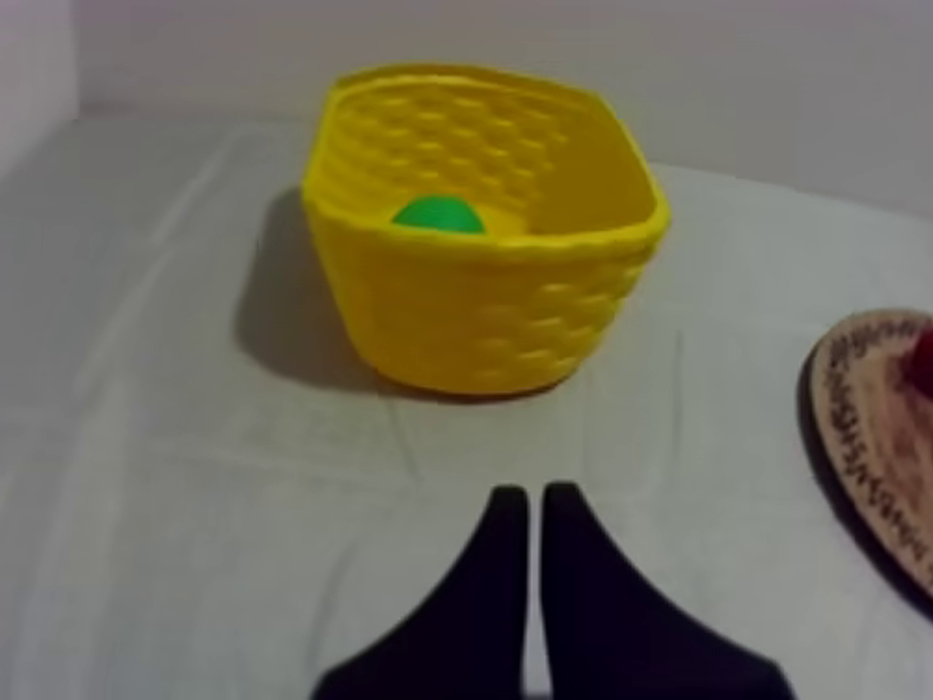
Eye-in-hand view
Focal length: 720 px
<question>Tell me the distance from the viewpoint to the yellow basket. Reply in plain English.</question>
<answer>Looking through the camera, the yellow basket is about 34.5 centimetres away.</answer>
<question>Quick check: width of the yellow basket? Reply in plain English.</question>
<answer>The estimated width of the yellow basket is 17.2 centimetres.</answer>
